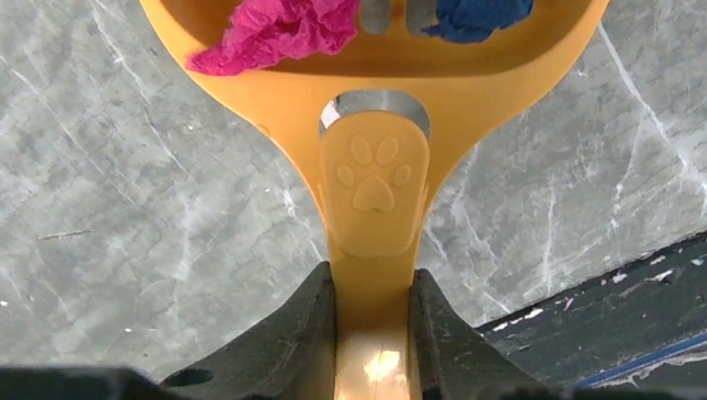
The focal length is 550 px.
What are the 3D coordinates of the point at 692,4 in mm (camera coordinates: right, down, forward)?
(97, -56, 149)

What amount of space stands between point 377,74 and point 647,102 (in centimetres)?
10.3

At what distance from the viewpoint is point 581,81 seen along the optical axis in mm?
164

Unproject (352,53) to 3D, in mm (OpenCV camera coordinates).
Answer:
(0, -31, 120)

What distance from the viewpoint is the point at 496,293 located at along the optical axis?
219 mm

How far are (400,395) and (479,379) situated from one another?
0.066 metres

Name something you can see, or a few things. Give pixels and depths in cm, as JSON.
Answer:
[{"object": "yellow scoop", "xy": [372, 81], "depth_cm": 11.5}]

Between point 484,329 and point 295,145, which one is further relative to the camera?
point 484,329

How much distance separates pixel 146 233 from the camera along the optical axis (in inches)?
7.73

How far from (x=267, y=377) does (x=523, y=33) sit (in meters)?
0.089

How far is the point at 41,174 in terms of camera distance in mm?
181

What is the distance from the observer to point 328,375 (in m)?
0.123

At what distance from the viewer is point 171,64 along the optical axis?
160 mm

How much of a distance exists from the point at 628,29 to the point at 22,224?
0.204m

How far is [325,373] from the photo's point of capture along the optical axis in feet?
0.392

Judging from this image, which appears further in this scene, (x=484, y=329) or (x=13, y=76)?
(x=484, y=329)

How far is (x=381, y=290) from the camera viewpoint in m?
0.127
